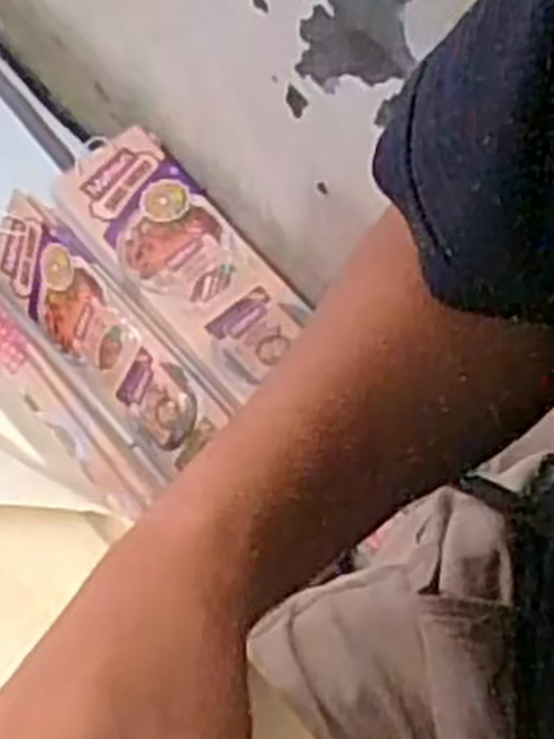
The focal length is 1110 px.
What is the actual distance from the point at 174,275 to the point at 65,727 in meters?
1.02

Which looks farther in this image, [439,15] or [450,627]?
[439,15]

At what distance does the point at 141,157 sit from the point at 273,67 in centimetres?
36.2

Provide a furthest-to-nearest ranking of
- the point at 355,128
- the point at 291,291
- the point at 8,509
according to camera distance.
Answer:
the point at 291,291 → the point at 355,128 → the point at 8,509

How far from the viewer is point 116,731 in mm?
246

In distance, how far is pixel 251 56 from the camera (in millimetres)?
1006

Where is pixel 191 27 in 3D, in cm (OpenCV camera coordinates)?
(-8.2, -32.7, 107.0)

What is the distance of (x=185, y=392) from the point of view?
121.8cm

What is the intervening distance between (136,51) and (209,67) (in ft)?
0.71

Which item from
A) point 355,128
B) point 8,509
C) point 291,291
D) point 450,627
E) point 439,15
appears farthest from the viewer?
point 291,291

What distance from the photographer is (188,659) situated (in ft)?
0.89

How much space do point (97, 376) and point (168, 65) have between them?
1.191 ft

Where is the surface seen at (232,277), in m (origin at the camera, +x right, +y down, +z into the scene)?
(-0.050, -0.102, 1.240)

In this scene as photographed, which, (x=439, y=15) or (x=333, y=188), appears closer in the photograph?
(x=439, y=15)

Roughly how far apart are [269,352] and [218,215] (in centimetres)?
18.1

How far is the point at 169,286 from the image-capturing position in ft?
4.09

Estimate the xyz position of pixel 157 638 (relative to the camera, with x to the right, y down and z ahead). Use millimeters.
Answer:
(-30, 66, 272)

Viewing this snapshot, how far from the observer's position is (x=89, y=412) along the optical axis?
50.32 inches

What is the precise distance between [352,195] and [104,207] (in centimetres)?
38.5

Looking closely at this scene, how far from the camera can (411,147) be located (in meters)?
0.38

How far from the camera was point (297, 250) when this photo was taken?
1.17 metres

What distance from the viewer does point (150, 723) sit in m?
0.25

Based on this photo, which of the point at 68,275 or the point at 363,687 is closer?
the point at 363,687
